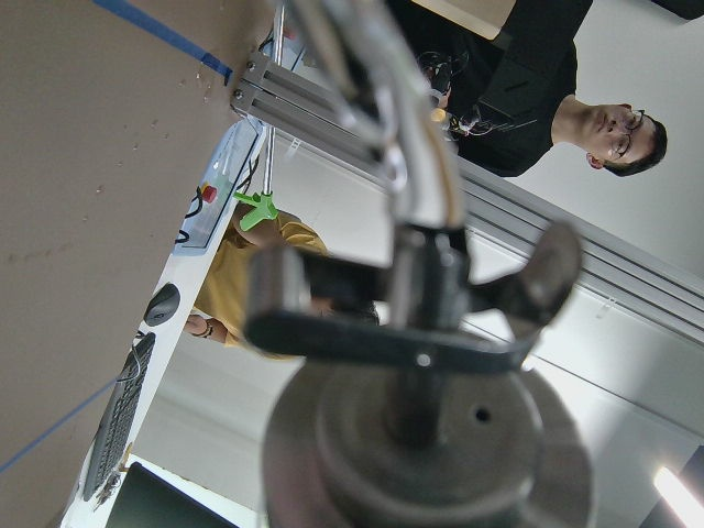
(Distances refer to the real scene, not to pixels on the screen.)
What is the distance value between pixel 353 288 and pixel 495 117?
1134mm

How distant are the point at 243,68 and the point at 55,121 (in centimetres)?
28.5

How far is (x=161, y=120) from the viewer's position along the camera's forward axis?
43.4cm

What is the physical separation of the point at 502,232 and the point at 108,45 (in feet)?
1.37

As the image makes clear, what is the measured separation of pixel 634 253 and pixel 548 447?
47.9 centimetres

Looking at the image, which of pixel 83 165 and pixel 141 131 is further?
pixel 141 131

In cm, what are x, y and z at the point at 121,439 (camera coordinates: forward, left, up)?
(120.2, 54.8, -41.9)

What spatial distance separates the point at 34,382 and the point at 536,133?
147.5cm

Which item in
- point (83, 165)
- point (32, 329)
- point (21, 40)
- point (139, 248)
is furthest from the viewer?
point (139, 248)

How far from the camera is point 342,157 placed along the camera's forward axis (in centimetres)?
56.0

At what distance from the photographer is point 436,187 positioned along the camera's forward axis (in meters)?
0.16

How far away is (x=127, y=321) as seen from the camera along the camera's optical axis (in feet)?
1.94

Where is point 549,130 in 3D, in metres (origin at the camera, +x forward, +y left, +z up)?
(1.571, -0.606, 0.408)

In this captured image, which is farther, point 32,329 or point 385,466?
point 32,329

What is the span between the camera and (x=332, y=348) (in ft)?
0.43

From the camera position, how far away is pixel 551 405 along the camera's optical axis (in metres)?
0.18

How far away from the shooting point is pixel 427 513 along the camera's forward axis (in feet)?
0.48

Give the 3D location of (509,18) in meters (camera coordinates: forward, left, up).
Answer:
(1.130, -0.348, 0.544)

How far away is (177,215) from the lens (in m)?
0.59

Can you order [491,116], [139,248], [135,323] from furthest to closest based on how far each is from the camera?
[491,116]
[135,323]
[139,248]

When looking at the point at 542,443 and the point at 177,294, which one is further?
the point at 177,294

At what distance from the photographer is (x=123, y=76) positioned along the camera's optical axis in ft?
1.14

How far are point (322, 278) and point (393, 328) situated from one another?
3.3cm
